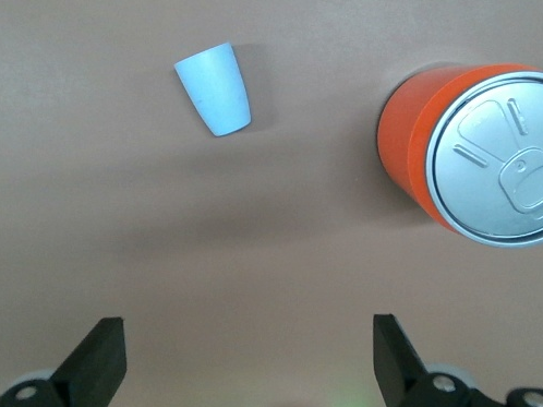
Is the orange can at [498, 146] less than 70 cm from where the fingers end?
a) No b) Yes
b

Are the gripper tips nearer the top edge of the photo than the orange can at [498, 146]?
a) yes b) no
b

